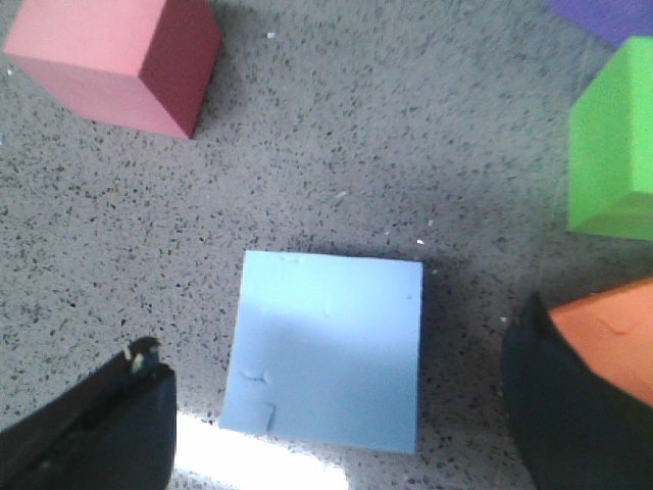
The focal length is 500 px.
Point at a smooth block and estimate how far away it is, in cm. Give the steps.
Position in the image: (324, 352)
Opposite edges: (316, 440), (338, 256)
Size in pixels = sqrt((338 - 316)^2 + (440 - 256)^2) = 185 px
Actual size ≈ 5.9 cm
Depth = focal length * actual size / size in pixels = 500 * 5.9 / 185 = 15.9 cm
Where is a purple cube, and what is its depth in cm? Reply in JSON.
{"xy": [615, 20], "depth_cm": 24.2}
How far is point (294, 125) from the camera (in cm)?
25.1
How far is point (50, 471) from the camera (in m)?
0.071
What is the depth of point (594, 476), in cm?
8.0
